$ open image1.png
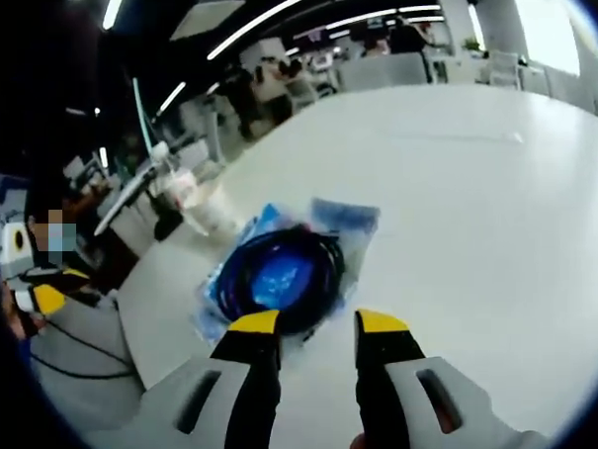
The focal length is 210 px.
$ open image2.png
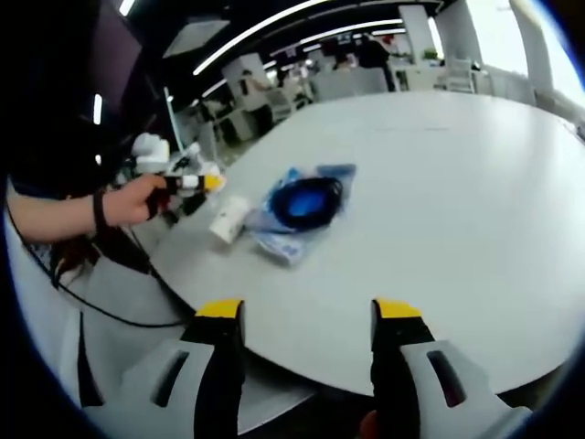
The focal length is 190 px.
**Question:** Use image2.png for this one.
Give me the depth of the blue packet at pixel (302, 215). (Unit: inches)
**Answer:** 11.7 inches.

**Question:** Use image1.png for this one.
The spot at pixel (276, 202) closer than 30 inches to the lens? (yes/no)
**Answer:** Yes.

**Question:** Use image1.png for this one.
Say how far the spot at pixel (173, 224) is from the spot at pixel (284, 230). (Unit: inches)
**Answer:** 13.9 inches.

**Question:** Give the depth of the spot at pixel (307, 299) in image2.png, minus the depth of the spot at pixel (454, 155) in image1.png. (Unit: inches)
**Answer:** -1.3 inches.

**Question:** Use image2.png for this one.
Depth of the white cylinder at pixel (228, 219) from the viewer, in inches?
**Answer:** 12.3 inches.

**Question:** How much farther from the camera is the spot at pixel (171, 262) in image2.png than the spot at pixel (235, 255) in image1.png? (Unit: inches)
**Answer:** 6.3 inches.

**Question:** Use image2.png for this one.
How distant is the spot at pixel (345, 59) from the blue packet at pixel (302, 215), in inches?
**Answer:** 119.3 inches.

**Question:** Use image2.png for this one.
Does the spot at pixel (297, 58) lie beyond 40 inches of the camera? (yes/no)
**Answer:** Yes.

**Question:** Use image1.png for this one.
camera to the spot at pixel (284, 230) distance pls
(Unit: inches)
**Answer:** 8.6 inches.

